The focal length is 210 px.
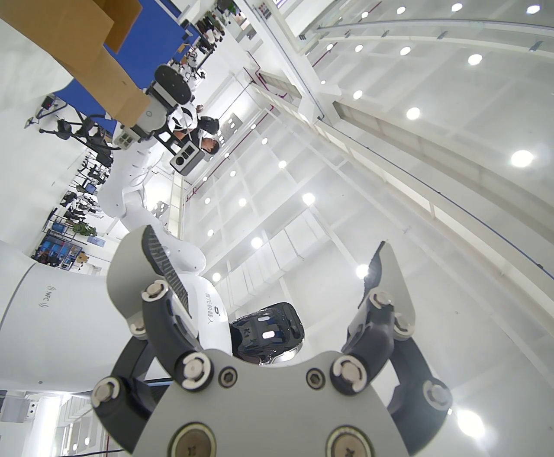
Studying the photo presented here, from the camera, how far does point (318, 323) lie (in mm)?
4113

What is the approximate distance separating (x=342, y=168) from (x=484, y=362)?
480.8 cm

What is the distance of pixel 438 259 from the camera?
11.519ft

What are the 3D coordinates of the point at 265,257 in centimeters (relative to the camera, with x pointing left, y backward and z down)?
(10.9, -580.7, 66.5)

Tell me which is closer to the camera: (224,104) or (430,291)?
(430,291)

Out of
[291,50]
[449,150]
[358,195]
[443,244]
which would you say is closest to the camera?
[449,150]

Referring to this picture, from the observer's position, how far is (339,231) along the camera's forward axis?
4964 millimetres

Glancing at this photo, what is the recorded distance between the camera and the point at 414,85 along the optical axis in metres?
3.957

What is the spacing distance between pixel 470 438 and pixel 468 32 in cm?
605.7

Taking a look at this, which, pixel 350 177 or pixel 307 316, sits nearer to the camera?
pixel 307 316

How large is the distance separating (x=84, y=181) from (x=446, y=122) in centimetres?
888.6

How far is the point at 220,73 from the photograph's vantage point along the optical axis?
6.805 m

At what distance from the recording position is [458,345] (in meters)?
2.859

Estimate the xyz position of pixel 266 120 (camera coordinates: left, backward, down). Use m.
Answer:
(0.138, -7.972, -4.401)

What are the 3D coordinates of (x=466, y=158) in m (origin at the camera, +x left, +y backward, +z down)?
(-3.009, -2.979, -1.163)

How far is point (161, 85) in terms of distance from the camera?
30.6 cm

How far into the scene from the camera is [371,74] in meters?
5.042

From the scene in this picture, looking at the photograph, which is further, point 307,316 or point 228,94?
point 228,94

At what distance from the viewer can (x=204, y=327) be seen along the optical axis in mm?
421

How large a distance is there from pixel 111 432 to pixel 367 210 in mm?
5261

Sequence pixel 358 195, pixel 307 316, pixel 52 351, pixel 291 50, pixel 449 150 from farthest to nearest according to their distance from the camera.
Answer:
pixel 291 50
pixel 358 195
pixel 307 316
pixel 449 150
pixel 52 351

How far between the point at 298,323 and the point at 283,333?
60 mm

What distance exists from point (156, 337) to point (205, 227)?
8008 mm
